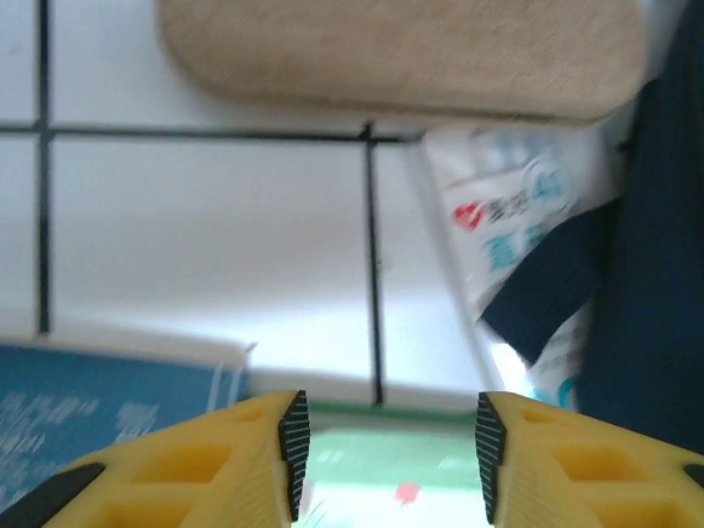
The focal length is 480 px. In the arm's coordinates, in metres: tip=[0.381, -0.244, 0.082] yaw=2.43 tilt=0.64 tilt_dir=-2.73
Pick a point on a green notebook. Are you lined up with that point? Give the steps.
Green notebook: at (388, 493)
Going straight down, the gripper lands at: (327, 365)
Gap right in the picture ~ 0.016 m
Gap up in the picture ~ -0.037 m
Picture right, in the arm's axes = (cos(yaw), sin(yaw)) = (cos(2.43), sin(2.43)) = (-0.757, 0.653)
Picture up, in the arm's axes = (-sin(yaw), cos(yaw)) = (-0.653, -0.757)
Move = gap right * picture right + gap up * picture up = 0.016 * (-0.757, 0.653) + (-0.037) * (-0.653, -0.757) = (0.012, 0.038) m
Goal = tip + move = (0.381, -0.244) + (0.012, 0.038) = (0.393, -0.206) m
Distance to move = sqrt(0.012**2 + 0.038**2) = 0.040 m
Lined up (within 0.02 m)? 0.040 >= 0.02, so no
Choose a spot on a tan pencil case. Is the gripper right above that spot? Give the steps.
Tan pencil case: at (399, 32)
Going straight down, the gripper lands at: (327, 365)
Gap right in the picture ~ 0.014 m
Gap up in the picture ~ 0.099 m
Picture right, in the arm's axes = (cos(yaw), sin(yaw)) = (cos(2.43), sin(2.43)) = (-0.757, 0.653)
Picture up, in the arm's axes = (-sin(yaw), cos(yaw)) = (-0.653, -0.757)
Move = gap right * picture right + gap up * picture up = 0.014 * (-0.757, 0.653) + 0.099 * (-0.653, -0.757) = (-0.075, -0.066) m
Goal = tip + move = (0.381, -0.244) + (-0.075, -0.066) = (0.306, -0.310) m
Distance to move = sqrt((-0.075)**2 + (-0.066)**2) = 0.100 m
Lined up (within 0.02 m)? 0.100 >= 0.02, so no
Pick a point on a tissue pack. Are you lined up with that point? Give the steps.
Tissue pack: at (521, 225)
Going straight down, the gripper lands at: (327, 365)
Gap right in the picture ~ 0.069 m
Gap up in the picture ~ 0.048 m
Picture right, in the arm's axes = (cos(yaw), sin(yaw)) = (cos(2.43), sin(2.43)) = (-0.757, 0.653)
Picture up, in the arm's axes = (-sin(yaw), cos(yaw)) = (-0.653, -0.757)
Move = gap right * picture right + gap up * picture up = 0.069 * (-0.757, 0.653) + 0.048 * (-0.653, -0.757) = (-0.084, 0.009) m
Goal = tip + move = (0.381, -0.244) + (-0.084, 0.009) = (0.297, -0.235) m
Distance to move = sqrt((-0.084)**2 + 0.009**2) = 0.084 m
Lined up (within 0.02 m)? 0.084 >= 0.02, so no
